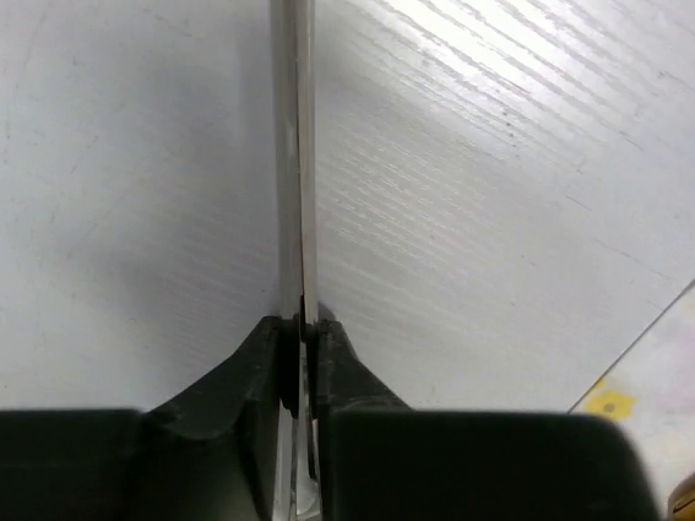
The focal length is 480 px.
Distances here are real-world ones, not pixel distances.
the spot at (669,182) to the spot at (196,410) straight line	13.5cm
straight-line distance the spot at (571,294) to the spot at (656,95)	5.8cm
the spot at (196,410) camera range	7.6cm
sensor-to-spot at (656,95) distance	12.6cm
